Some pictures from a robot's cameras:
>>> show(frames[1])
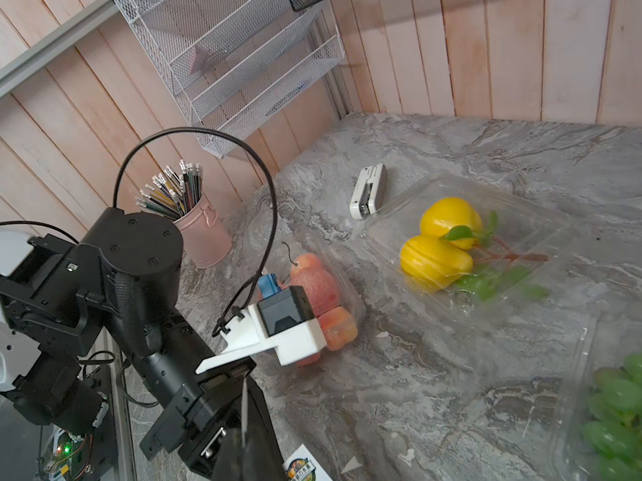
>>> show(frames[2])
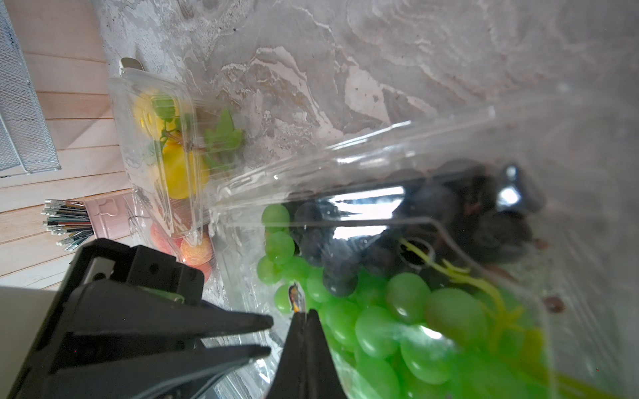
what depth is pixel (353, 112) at 13.6cm.
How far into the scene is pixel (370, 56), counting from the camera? 12.1cm.
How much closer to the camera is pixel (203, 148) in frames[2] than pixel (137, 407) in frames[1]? 21.6cm.
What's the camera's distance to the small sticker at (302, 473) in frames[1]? 23.9cm.
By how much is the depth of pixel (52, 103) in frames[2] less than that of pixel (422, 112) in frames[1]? 24.5cm.
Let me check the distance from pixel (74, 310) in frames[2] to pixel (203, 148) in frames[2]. 17.2cm.
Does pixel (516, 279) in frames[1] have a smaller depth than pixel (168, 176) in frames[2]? No.
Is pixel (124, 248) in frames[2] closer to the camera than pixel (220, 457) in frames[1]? No.
